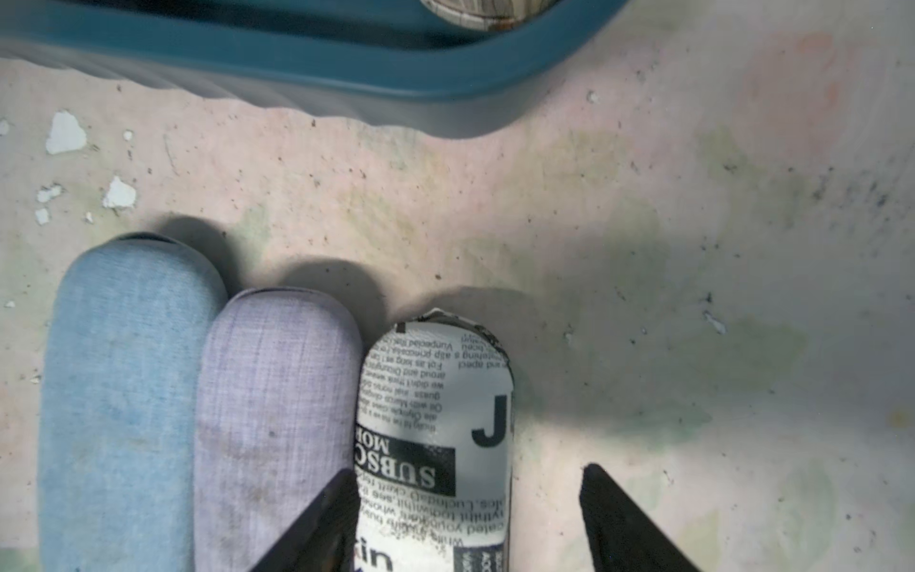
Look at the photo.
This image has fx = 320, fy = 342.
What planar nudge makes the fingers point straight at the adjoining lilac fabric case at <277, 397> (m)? left by 0.066 m, up by 0.005 m
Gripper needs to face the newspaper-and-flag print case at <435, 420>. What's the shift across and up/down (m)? left by 0.008 m, up by 0.006 m
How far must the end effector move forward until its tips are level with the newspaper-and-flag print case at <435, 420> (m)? approx. 0.014 m
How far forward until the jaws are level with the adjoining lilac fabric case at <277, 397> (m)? approx. 0.025 m
